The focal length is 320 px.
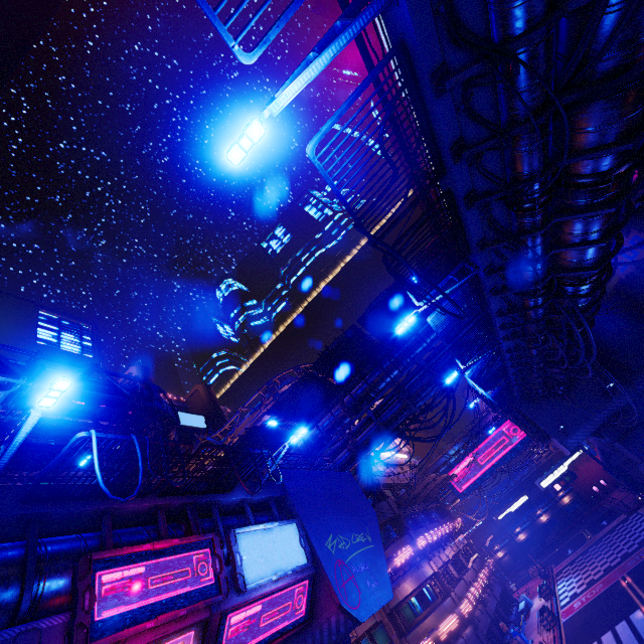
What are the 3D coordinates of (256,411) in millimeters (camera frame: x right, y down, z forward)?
(-6134, 8288, 29969)

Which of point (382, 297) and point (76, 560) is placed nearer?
point (76, 560)

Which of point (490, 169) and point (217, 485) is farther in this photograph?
point (217, 485)

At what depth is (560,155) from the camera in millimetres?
7273

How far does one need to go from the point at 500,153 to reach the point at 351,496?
56.7 ft

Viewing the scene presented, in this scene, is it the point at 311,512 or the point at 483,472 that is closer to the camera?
the point at 311,512

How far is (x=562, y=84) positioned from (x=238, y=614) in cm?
1443

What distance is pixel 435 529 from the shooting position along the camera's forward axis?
30.0 m

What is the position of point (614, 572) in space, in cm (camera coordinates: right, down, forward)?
(2328, 1991, 2564)

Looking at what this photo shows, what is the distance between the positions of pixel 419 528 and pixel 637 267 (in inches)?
1237

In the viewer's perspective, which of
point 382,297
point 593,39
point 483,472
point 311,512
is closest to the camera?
point 593,39

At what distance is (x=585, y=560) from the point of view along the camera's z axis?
3322cm

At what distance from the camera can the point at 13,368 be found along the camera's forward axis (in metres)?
14.2

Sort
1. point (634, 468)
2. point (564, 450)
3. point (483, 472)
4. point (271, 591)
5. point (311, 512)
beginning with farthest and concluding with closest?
point (483, 472), point (634, 468), point (564, 450), point (311, 512), point (271, 591)

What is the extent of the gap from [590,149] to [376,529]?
18138 mm

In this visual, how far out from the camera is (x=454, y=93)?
5855mm

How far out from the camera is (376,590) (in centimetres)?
1327

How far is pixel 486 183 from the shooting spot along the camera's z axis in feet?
25.9

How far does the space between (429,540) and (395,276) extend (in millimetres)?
28624

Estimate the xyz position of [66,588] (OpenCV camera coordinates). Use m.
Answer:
(-5.38, 5.61, 6.79)

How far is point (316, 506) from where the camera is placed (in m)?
14.6

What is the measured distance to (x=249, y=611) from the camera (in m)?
9.29

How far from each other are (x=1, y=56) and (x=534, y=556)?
10184 cm
